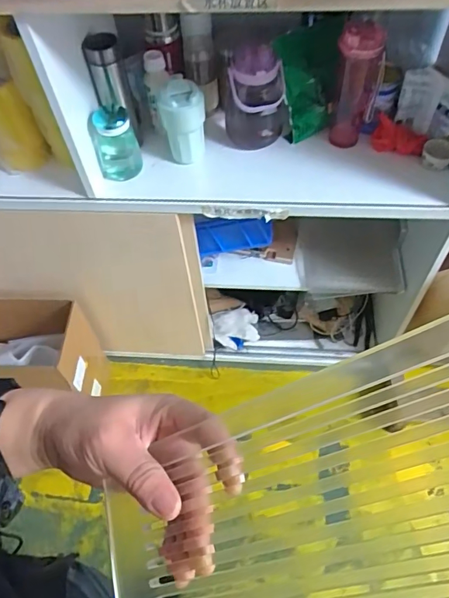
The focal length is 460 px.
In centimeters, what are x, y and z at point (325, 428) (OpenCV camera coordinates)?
(29.5, 37.6, 134.3)

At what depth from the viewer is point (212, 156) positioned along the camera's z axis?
3.217 feet

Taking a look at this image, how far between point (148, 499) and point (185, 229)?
0.746 meters

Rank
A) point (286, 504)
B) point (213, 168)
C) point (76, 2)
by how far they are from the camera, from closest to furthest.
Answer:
1. point (76, 2)
2. point (213, 168)
3. point (286, 504)

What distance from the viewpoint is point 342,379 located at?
1.327 m

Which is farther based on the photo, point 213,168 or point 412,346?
point 412,346

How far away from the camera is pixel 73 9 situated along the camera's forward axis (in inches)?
23.95

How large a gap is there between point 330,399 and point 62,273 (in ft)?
2.695

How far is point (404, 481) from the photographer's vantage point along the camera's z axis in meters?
1.213

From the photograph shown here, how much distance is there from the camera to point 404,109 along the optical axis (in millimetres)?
892

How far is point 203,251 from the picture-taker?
1.137 metres

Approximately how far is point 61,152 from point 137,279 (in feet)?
1.224

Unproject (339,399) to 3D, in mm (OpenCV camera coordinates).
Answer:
(331, 289, 1330)

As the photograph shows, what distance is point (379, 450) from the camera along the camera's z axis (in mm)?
1269

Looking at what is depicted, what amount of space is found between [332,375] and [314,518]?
0.402m

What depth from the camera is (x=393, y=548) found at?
45.32 inches

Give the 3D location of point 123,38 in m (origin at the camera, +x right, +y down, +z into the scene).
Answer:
(-0.201, -0.518, 0.918)

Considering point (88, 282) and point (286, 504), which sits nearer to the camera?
point (88, 282)

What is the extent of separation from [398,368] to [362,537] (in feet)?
1.484

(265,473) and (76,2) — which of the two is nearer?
(76,2)

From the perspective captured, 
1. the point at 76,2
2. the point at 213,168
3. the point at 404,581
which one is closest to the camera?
the point at 76,2

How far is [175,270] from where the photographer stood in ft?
3.875

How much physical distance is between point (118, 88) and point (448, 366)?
102.0cm
